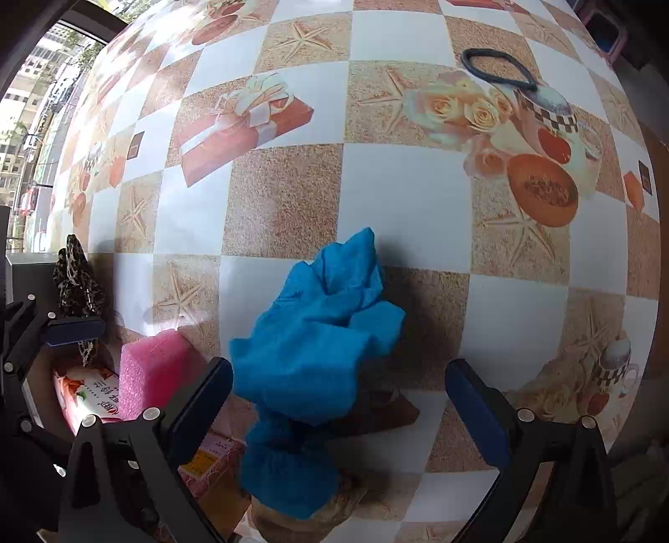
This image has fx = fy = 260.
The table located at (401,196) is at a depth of 139 millimeters.
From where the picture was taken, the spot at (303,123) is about 147 millimeters away.
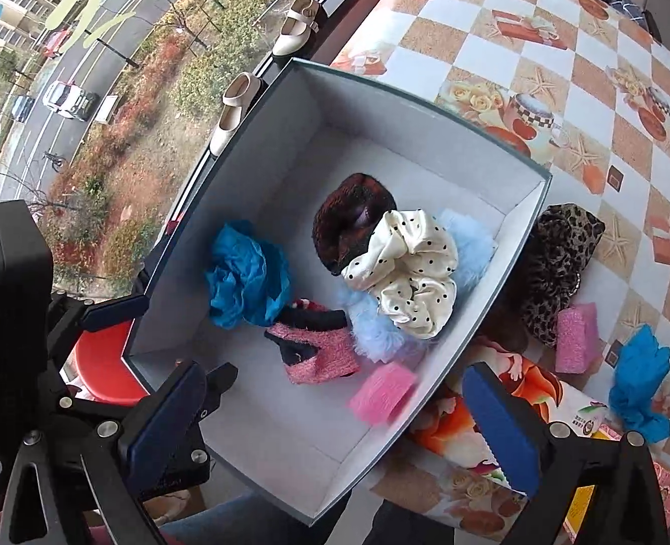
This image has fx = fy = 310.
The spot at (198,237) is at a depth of 225 millimeters.
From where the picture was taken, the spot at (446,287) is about 192 millimeters away.
